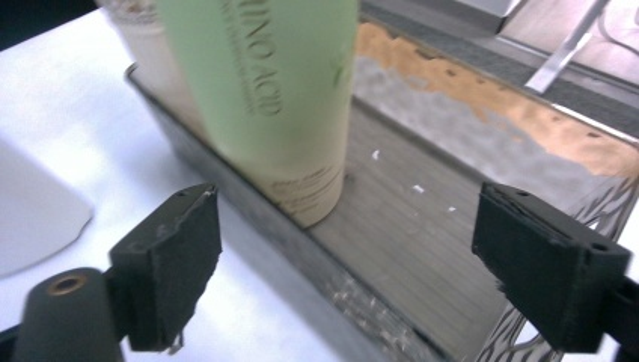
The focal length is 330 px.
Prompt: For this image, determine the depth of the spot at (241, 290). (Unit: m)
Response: around 0.203 m

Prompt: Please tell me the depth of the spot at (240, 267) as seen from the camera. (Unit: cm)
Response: around 21.1 cm

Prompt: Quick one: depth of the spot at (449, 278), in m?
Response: around 0.206 m

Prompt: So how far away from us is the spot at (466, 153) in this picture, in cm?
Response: around 24.8 cm

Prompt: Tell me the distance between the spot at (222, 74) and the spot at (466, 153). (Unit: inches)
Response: around 7.8 in

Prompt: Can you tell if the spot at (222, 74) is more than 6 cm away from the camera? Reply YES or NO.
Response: YES

